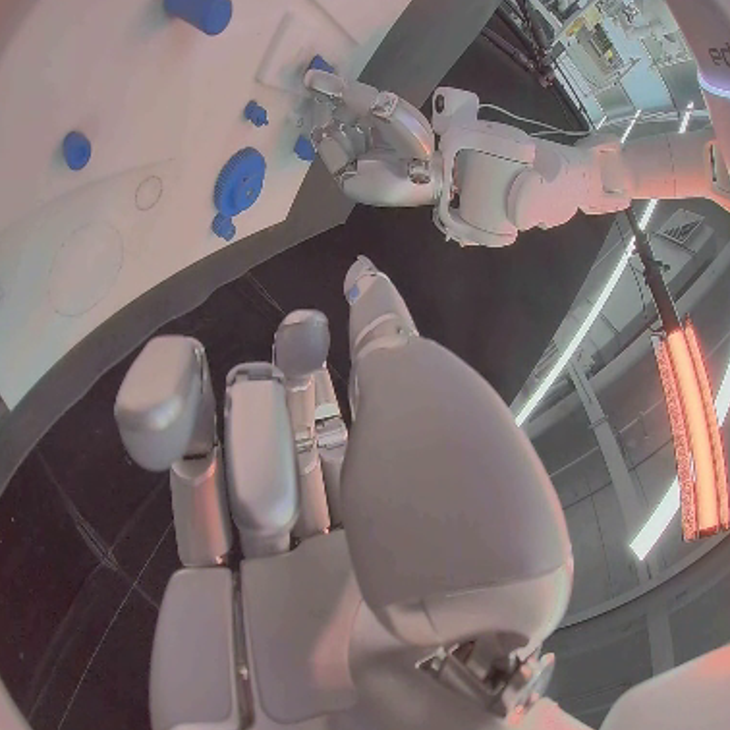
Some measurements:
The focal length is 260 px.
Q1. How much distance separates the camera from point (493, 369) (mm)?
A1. ~1190 millimeters

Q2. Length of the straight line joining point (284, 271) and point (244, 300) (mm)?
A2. ~218 millimeters

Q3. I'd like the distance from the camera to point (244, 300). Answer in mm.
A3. ~932 millimeters

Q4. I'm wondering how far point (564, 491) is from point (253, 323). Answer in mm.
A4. ~3138 millimeters

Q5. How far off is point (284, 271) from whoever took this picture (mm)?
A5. ~1068 millimeters

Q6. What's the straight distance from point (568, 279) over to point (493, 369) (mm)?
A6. ~599 millimeters

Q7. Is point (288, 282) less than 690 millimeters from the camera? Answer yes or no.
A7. no

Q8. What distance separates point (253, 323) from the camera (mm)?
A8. ~929 millimeters

